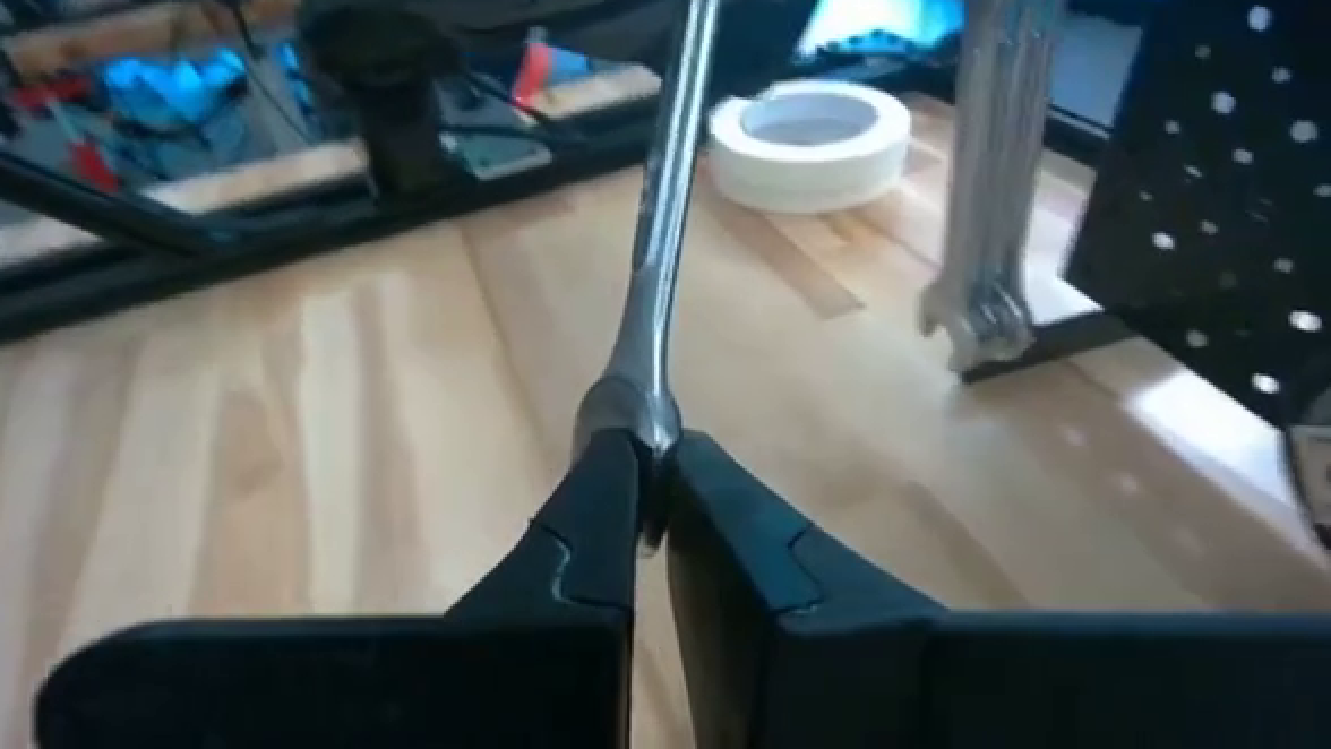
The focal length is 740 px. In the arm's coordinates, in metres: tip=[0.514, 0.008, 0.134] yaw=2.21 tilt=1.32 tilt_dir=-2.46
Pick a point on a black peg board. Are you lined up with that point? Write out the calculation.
Black peg board: pixel (1203, 243)
Spot straight below the gripper: (673, 460)
Gap right in the image ≈ 0.184 m
Gap up in the image ≈ 0.142 m
Image right, in the arm's axes = (cos(yaw), sin(yaw)) = (cos(2.21), sin(2.21)) = (-0.597, 0.803)
Image up, in the arm's axes = (-sin(yaw), cos(yaw)) = (-0.803, -0.597)
Move = gap right × image right + gap up × image up = 0.184 × (-0.597, 0.803) + 0.142 × (-0.803, -0.597) = (-0.224, 0.063) m
Target = tip + move = (0.514, 0.008) + (-0.224, 0.063) = (0.290, 0.071) m
Distance to move = √((-0.224)² + 0.063²) = 0.233 m
Lined up (within 0.02 m)? 0.233 ≥ 0.02, so no
